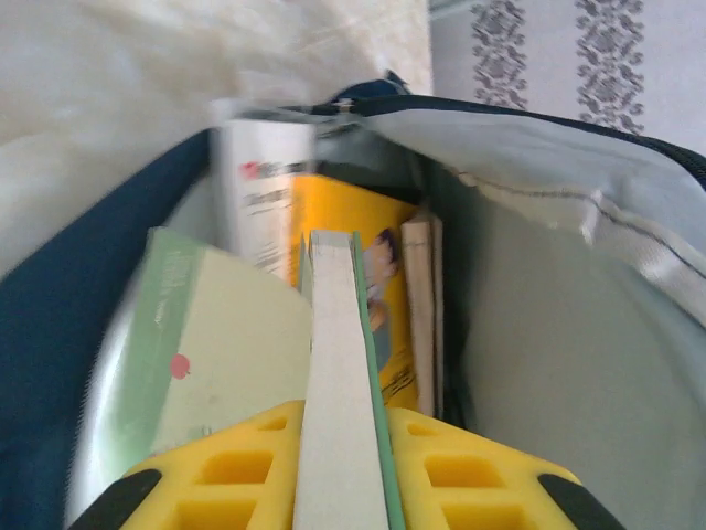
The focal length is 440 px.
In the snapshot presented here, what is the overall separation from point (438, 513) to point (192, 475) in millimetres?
35

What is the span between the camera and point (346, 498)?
2.28 inches

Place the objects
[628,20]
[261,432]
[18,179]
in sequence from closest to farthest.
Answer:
[261,432] → [18,179] → [628,20]

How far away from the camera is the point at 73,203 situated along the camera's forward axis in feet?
0.651

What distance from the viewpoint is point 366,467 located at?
6.3cm

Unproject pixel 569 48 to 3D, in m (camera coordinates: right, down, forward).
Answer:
(0.290, -0.286, 0.556)

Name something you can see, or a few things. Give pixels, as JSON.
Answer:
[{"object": "white book", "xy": [259, 188]}, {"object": "yellow book", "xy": [337, 211]}]

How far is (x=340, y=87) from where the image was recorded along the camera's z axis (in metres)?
0.389

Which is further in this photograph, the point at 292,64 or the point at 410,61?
the point at 410,61

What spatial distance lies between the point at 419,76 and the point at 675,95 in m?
0.299

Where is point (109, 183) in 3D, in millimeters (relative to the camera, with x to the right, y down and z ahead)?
(-117, -42, 213)

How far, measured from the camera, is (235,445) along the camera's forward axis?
7.2 cm

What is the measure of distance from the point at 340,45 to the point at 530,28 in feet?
1.113

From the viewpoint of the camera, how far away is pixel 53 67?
19.2 centimetres

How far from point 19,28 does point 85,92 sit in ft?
0.104

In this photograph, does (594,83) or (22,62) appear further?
(594,83)

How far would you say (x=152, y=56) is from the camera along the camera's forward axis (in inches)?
9.18

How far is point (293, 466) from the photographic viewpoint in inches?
2.57
